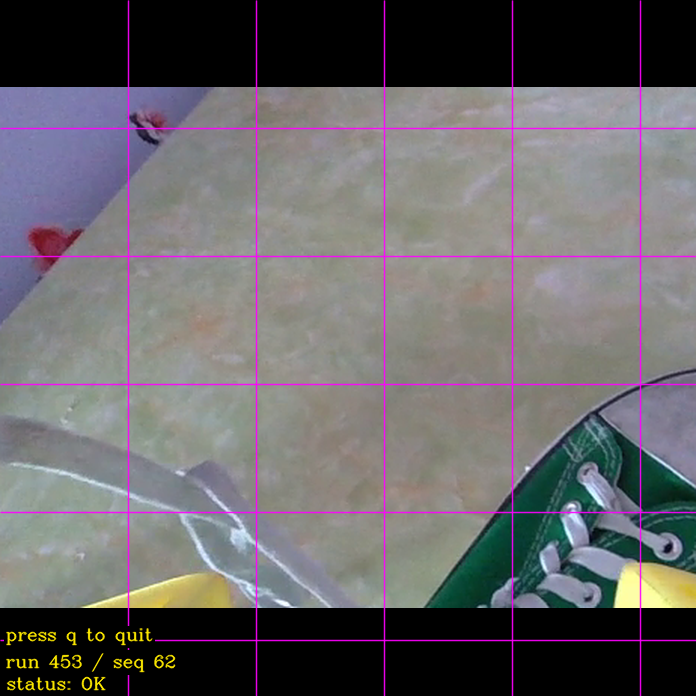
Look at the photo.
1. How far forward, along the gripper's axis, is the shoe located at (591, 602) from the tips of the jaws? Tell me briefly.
7.8 centimetres from the fingertips.
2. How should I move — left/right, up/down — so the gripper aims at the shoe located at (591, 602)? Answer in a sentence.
Translate 5.9 centimetres right and 8.4 centimetres down.
